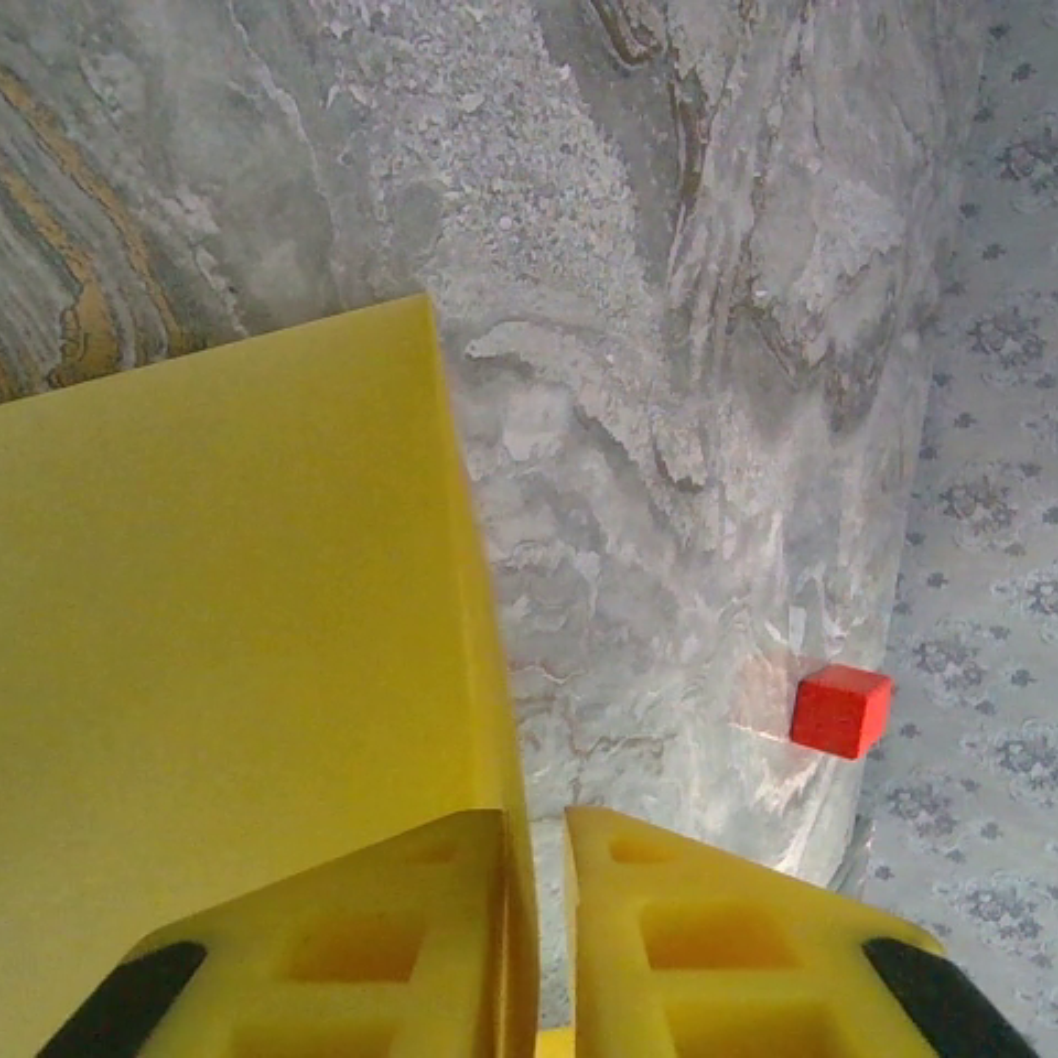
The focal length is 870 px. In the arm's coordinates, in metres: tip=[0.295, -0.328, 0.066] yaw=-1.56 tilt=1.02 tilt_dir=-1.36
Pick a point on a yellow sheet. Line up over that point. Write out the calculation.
Yellow sheet: at (150, 649)
Going straight down, the gripper lands at: (256, 746)
Error right in the image: about -0.012 m
Error up in the image: about 0.018 m
Image right, in the arm's axes = (cos(yaw), sin(yaw)) = (cos(-1.56), sin(-1.56)) = (0.011, -1.000)
Image up, in the arm's axes = (-sin(yaw), cos(yaw)) = (1.000, 0.011)
Move = error right * image right + error up * image up = -0.012 * (0.011, -1.000) + 0.018 * (1.000, 0.011) = (0.018, 0.012) m
Goal = tip + move = (0.295, -0.328) + (0.018, 0.012) = (0.313, -0.316) m
Length of the move = sqrt(0.018^2 + 0.012^2) = 0.022 m
Lined up already (within 0.02 m)? 0.022 >= 0.02, so no
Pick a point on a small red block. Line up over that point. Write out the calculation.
Small red block: at (843, 704)
Going straight down, the gripper lands at: (256, 746)
Error right in the image: about 0.299 m
Error up in the image: about -0.118 m, ignoring height (the point only appears above the landing spot because of the viewpoint)
Image right, in the arm's axes = (cos(yaw), sin(yaw)) = (cos(-1.56), sin(-1.56)) = (0.011, -1.000)
Image up, in the arm's axes = (-sin(yaw), cos(yaw)) = (1.000, 0.011)
Move = error right * image right + error up * image up = 0.299 * (0.011, -1.000) + (-0.118) * (1.000, 0.011) = (-0.115, -0.300) m
Goal = tip + move = (0.295, -0.328) + (-0.115, -0.300) = (0.180, -0.628) m
Length of the move = sqrt((-0.115)^2 + (-0.300)^2) = 0.321 m
Lined up already (within 0.02 m)? 0.321 >= 0.02, so no
